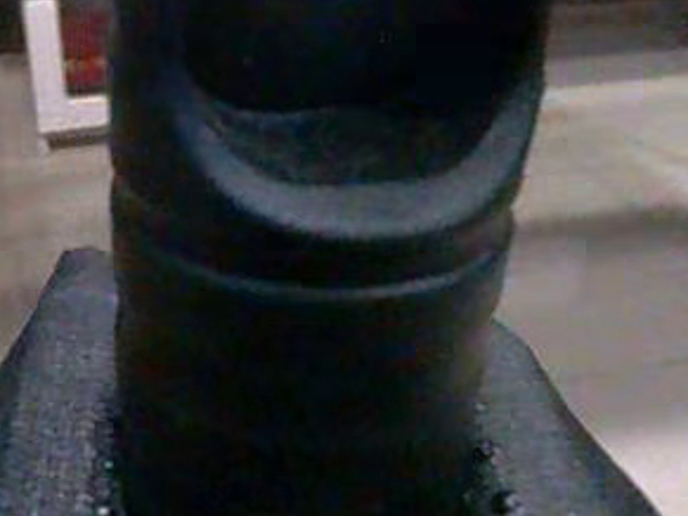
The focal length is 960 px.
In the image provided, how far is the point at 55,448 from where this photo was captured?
62 millimetres

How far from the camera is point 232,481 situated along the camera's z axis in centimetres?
6.0

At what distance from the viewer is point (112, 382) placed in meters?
0.070

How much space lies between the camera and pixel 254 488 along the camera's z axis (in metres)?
0.060

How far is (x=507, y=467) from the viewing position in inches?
2.67

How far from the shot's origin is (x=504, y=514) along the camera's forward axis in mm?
65

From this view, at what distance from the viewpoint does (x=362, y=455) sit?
59mm

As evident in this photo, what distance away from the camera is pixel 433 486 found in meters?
0.064

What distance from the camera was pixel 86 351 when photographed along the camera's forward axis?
2.83 inches
